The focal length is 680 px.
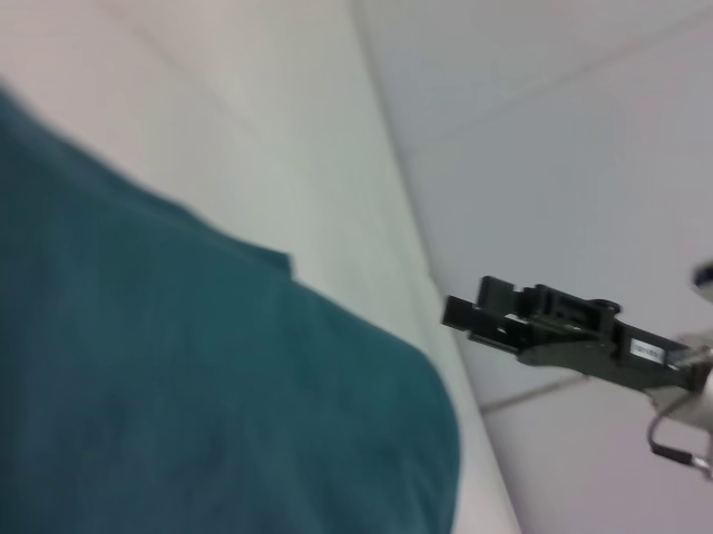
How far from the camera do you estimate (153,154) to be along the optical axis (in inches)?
14.36

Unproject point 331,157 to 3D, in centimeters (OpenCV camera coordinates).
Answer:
(-1.8, -11.5, 68.4)

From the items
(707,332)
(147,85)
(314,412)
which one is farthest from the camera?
(707,332)

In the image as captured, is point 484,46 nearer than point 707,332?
No

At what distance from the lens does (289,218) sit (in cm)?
51.1

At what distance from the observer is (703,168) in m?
0.796

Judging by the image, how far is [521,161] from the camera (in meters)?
0.891

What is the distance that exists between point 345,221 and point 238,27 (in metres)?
0.194

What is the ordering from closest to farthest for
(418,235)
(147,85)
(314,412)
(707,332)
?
(314,412) → (147,85) → (707,332) → (418,235)

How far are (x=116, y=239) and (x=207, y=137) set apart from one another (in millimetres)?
158

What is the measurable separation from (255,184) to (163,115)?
0.099 metres

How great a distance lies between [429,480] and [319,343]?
0.283ft

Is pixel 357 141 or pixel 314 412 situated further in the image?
pixel 357 141

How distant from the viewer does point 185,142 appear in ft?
1.325

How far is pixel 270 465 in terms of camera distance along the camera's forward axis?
261 millimetres

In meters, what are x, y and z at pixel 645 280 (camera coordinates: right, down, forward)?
(0.349, 0.011, 0.805)

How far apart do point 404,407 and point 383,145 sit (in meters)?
0.657

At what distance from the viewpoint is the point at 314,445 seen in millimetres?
284

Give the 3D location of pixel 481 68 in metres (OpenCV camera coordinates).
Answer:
(0.182, -0.279, 0.937)

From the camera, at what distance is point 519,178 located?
889mm

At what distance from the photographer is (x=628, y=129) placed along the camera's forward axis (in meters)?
0.840

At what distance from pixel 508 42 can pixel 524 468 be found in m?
0.557
